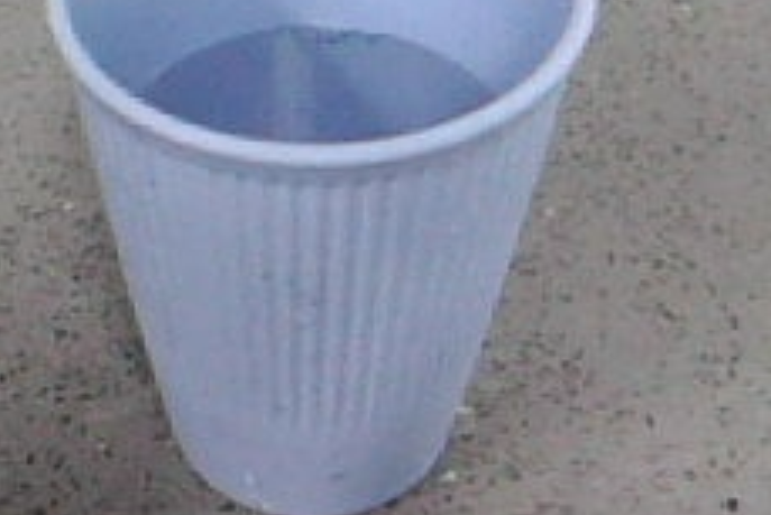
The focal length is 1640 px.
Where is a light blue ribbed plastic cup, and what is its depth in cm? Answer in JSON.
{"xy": [324, 25], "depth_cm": 28.5}
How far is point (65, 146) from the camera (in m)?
0.385
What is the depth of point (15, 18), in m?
0.419
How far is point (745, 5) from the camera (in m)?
0.406
